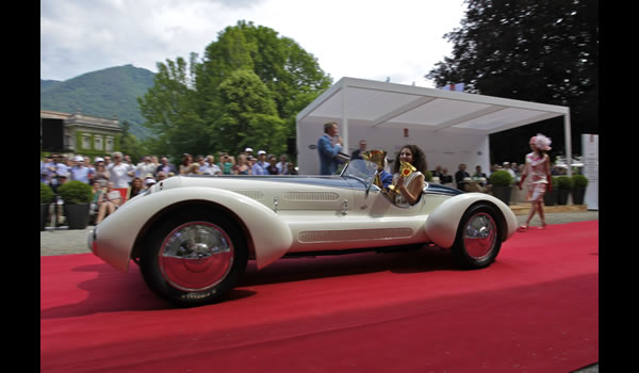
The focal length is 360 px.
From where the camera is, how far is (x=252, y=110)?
2408cm

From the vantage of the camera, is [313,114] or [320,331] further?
[313,114]

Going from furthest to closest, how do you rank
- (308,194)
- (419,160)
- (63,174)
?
(63,174)
(419,160)
(308,194)

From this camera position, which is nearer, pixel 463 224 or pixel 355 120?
pixel 463 224

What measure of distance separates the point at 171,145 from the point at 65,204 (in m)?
19.9

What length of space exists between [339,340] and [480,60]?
1924 centimetres

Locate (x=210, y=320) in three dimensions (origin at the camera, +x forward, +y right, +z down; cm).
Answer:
(224, -68, 83)

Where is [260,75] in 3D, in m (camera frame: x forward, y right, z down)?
(28.42, -4.65, -8.76)

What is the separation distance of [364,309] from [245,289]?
103cm

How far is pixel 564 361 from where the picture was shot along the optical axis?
5.64 feet

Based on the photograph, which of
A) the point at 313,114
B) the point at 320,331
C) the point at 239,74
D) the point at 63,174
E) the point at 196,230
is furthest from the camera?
the point at 239,74

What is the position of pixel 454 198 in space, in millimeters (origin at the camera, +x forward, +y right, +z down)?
(3518, 1312, 119)

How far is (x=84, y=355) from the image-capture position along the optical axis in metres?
1.81

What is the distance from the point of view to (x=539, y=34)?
55.8ft

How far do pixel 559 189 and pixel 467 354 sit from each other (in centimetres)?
1118

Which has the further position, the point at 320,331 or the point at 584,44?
the point at 584,44

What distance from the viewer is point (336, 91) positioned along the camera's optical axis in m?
9.30

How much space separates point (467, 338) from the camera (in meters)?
1.97

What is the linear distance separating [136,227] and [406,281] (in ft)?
7.09

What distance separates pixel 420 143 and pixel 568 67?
8480 millimetres

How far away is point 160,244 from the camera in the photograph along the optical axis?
7.78ft

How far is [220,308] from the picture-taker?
246cm

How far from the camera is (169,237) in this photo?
2.40 m
